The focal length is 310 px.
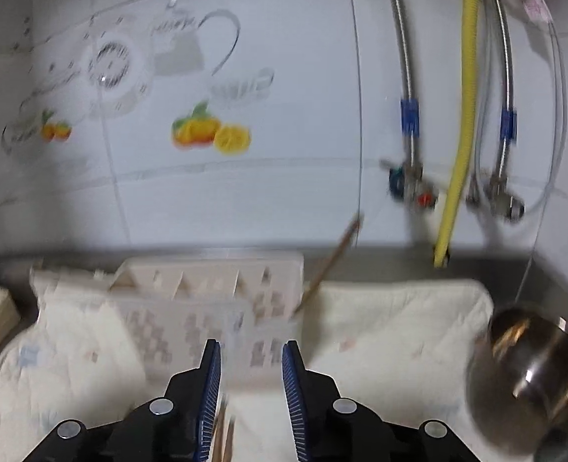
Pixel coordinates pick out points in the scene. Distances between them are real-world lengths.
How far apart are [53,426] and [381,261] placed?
475mm

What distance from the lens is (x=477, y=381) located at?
0.844 feet

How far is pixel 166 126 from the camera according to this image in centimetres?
35.5

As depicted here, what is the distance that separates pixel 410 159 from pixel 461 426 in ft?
1.008

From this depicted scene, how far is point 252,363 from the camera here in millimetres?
298

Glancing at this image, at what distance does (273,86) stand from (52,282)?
1.483 feet

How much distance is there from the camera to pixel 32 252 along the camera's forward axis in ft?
1.425

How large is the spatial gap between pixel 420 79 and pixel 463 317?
328 mm

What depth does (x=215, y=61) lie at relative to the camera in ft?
1.053

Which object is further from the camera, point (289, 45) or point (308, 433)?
point (289, 45)

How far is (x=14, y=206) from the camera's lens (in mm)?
398

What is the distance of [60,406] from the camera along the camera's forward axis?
0.263m

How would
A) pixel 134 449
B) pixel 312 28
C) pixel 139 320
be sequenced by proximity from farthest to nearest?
1. pixel 312 28
2. pixel 139 320
3. pixel 134 449

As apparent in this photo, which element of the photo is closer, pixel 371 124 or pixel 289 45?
pixel 289 45

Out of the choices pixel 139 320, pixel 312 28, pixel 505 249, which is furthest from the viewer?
pixel 505 249

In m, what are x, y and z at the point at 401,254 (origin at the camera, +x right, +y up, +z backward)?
(0.157, -0.027, -0.388)

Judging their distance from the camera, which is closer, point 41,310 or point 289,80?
point 289,80

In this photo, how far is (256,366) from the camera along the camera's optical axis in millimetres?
300

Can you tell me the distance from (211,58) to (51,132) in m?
0.269

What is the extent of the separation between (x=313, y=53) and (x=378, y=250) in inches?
10.29

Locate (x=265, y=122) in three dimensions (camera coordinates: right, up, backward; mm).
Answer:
(-19, 130, -352)

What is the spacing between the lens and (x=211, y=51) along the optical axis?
31.6 cm

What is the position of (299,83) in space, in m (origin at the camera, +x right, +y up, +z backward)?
(0.022, 0.174, -0.332)
